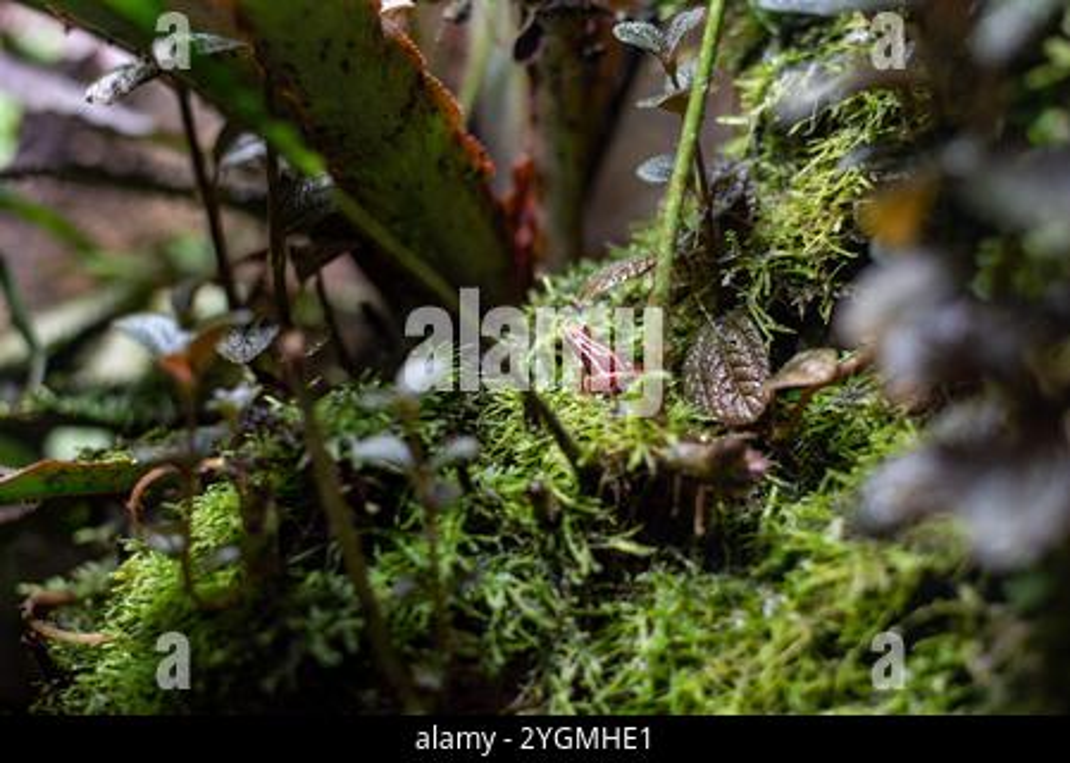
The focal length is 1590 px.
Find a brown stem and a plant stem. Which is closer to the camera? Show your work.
Brown stem: at (208, 199), depth ≈ 40.1 cm
Plant stem: at (346, 532), depth ≈ 27.0 cm
Comparison: 27.0 < 40.1
Closer: plant stem
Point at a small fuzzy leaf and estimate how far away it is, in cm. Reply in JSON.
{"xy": [730, 370], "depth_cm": 31.9}
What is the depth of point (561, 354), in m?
0.35
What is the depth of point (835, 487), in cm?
30.1
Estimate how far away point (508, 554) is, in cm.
30.0
